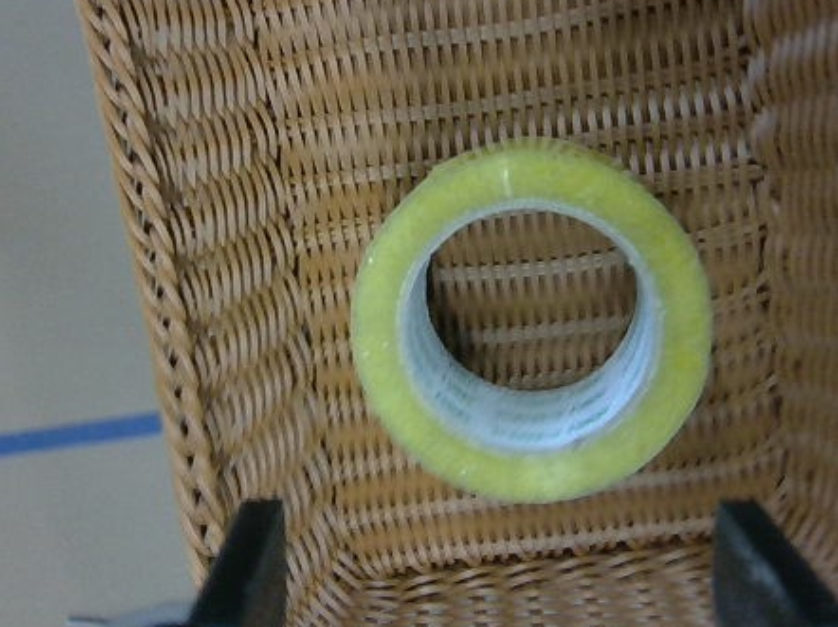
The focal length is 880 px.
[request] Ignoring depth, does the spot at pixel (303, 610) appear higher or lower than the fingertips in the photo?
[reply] Lower
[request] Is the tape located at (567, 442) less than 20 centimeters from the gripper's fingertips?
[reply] Yes
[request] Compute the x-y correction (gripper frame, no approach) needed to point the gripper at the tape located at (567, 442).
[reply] Right: 3.2 centimeters / down: 3.0 centimeters
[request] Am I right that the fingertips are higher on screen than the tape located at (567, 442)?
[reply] No
